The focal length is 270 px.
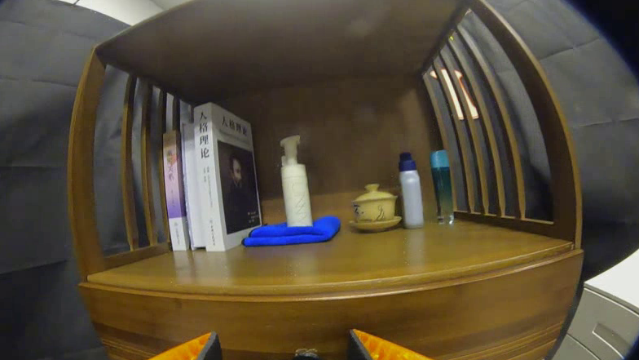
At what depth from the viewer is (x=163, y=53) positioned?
1.134ft

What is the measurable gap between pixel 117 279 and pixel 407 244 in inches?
13.65

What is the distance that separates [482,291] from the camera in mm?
167

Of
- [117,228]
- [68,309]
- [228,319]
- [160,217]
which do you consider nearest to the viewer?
[228,319]

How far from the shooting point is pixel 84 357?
1.404 ft

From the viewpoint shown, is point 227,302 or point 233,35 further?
point 233,35

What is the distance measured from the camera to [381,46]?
440 millimetres

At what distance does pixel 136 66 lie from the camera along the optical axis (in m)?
0.350

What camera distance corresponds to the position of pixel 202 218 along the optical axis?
38.7 cm

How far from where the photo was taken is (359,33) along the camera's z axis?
394mm

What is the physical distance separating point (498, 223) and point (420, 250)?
6.72 inches

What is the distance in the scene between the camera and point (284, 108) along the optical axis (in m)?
0.589

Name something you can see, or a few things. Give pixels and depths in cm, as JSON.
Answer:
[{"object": "countertop", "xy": [403, 253], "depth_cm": 26.3}, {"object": "shut drawer", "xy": [322, 322], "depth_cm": 17.6}]

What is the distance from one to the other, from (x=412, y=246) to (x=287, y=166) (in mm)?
271

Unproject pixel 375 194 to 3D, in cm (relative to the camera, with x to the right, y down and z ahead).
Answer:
(9.3, 2.6, 43.9)

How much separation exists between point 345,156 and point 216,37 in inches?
14.49

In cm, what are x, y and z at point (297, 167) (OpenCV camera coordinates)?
(-3.9, -2.5, 46.7)

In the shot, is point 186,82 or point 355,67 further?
point 355,67
